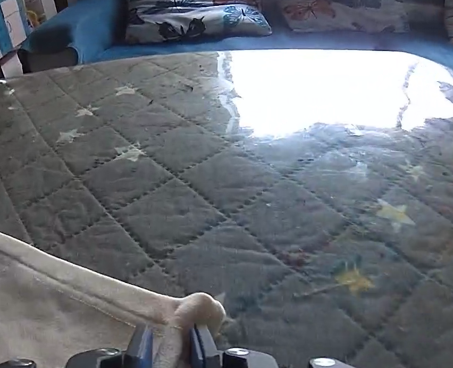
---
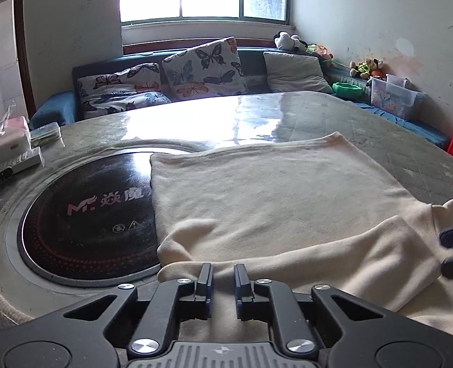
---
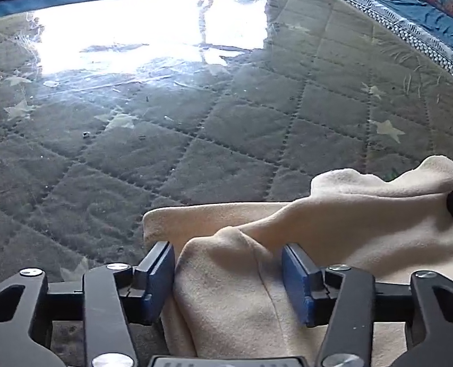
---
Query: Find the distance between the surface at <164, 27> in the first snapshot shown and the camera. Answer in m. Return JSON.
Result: {"result_m": 1.479}
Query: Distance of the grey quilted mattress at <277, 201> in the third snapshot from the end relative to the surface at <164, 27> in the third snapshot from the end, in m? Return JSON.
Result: {"result_m": 1.409}
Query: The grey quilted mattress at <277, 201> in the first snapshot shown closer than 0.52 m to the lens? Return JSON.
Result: {"result": true}
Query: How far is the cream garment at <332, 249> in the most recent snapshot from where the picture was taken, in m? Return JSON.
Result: {"result_m": 0.168}
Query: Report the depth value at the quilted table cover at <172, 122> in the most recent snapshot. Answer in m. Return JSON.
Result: {"result_m": 0.257}
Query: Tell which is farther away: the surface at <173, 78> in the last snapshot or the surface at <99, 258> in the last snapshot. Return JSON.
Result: {"result": "surface at <173, 78> in the last snapshot"}
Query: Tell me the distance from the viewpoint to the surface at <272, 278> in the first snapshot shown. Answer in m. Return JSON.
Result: {"result_m": 0.201}
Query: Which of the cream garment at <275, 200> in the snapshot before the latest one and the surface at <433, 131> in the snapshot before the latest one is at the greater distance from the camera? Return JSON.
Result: {"result": "surface at <433, 131> in the snapshot before the latest one"}
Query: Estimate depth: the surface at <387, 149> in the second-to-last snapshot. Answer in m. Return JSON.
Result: {"result_m": 0.388}
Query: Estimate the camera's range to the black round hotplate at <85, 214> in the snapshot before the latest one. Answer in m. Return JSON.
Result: {"result_m": 0.238}
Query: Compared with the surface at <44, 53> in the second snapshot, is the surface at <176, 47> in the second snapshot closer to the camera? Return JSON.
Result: {"result": false}
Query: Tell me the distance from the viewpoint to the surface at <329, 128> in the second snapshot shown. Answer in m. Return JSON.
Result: {"result_m": 0.450}
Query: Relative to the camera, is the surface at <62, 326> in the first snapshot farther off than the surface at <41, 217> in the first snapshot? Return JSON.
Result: {"result": false}
